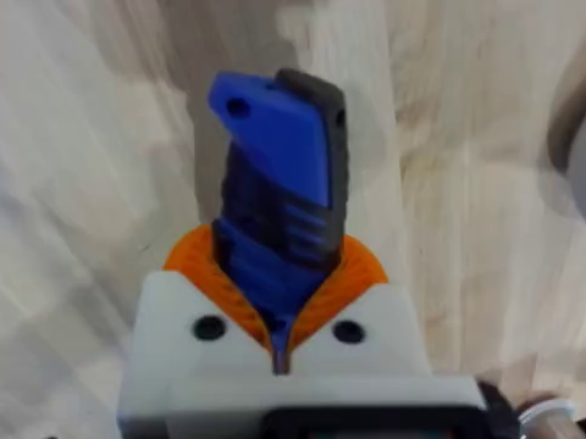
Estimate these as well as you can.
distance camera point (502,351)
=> 49.4 cm
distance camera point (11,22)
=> 20.8 cm
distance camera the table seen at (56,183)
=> 25.9 cm
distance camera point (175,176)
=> 27.6 cm
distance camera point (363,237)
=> 34.6 cm
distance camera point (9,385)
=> 34.5 cm
